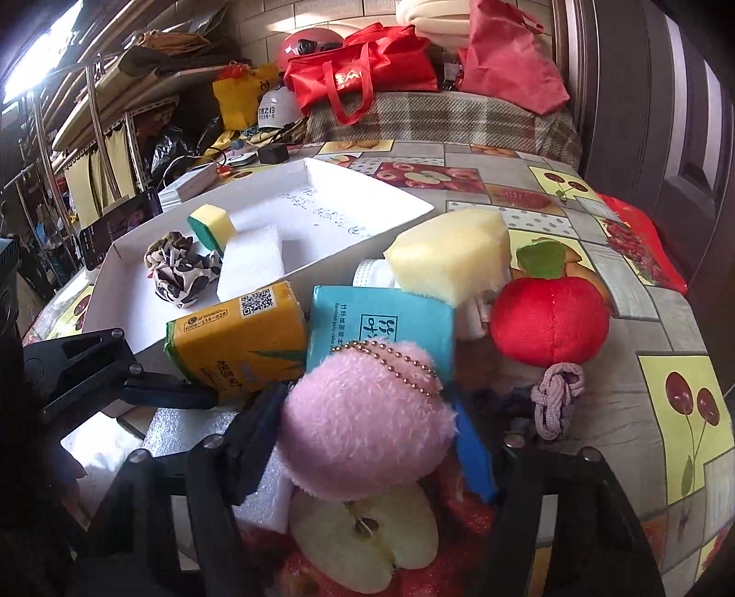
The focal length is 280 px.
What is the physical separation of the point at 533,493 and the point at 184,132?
1.265 m

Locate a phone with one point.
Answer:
(120, 230)

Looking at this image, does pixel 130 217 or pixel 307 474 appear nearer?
pixel 307 474

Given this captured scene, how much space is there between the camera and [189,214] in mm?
302

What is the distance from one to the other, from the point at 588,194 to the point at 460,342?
0.419 m

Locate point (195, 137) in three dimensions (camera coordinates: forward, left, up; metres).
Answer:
(0.804, 0.656, 0.680)

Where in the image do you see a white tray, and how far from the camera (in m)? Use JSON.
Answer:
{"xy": [368, 193], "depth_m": 0.269}

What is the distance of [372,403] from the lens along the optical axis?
0.091 m

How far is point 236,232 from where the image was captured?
0.249m

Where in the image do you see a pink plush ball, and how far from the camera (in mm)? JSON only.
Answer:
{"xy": [368, 413], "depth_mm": 90}

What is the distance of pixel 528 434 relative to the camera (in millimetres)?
104

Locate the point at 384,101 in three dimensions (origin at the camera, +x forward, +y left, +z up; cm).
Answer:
(57.2, -5.3, 53.2)

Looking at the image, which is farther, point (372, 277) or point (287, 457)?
point (372, 277)

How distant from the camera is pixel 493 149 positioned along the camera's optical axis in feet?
1.536

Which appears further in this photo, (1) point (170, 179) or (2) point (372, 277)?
(1) point (170, 179)

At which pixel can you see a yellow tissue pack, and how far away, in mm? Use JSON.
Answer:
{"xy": [239, 340], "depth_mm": 124}

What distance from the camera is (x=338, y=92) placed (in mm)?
557

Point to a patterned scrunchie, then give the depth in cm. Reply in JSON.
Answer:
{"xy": [182, 271], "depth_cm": 18.8}

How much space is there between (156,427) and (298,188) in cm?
34.6

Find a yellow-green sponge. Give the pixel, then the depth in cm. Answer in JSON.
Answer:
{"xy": [212, 228], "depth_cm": 22.5}

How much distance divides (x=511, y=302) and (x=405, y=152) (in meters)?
0.456

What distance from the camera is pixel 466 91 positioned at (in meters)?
0.533

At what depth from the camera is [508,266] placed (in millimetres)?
115
